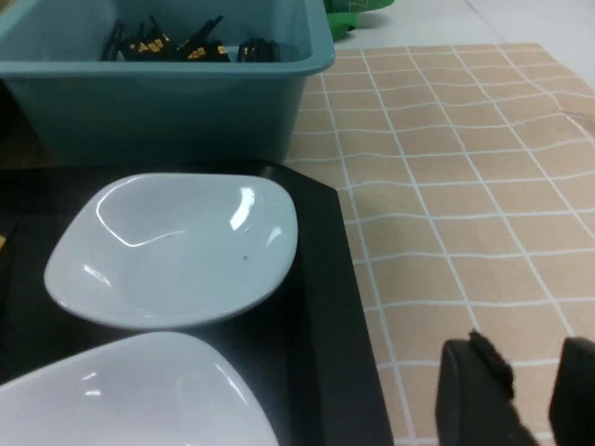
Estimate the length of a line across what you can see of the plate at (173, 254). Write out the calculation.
Real size ≈ 13.2 cm
Opposite edges: (53, 251), (295, 251)
Apparent size = 295 - 53 = 242 px
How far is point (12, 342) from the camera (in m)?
0.299
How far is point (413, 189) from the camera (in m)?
0.409
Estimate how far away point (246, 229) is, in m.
0.350
